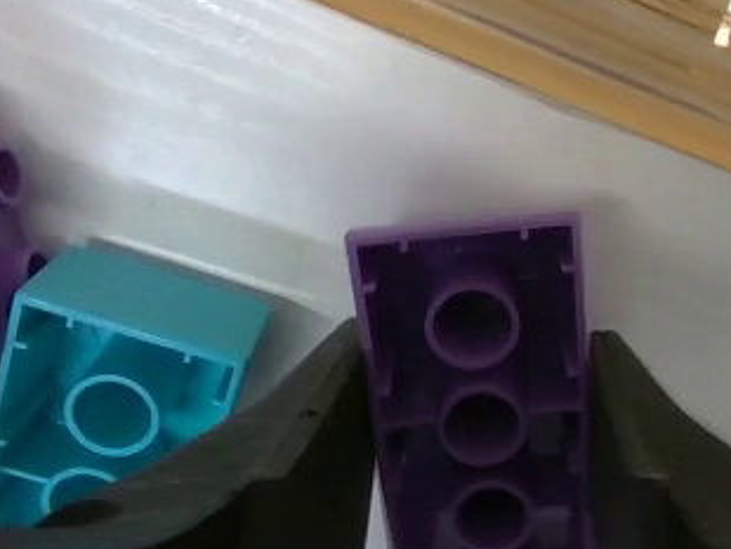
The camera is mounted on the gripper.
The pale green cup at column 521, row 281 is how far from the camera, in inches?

Not in this picture.

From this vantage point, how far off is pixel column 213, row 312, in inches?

5.6

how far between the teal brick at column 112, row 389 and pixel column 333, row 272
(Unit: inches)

1.4

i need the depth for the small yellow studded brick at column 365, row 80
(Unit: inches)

Not in view.

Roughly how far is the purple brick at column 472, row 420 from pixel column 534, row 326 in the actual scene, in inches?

0.6

